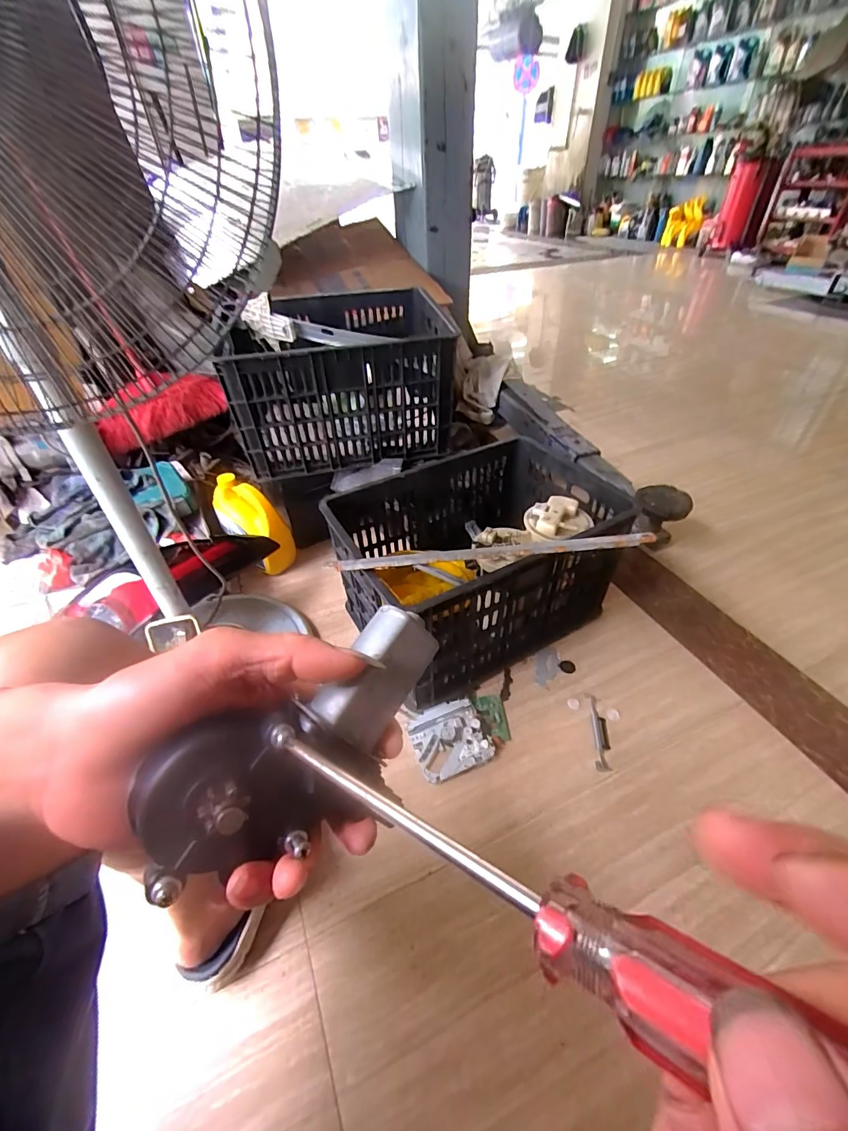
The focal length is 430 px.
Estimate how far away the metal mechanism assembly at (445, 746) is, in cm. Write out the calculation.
Endpoints: (435, 706), (465, 773)
Real size ≈ 12.3 cm
Size in pixels = √((465 - 435)² + (773 - 706)²) = 73 px
Depth = focal length × real size / size in pixels = 430 × 12.3 / 73 = 72.5 cm
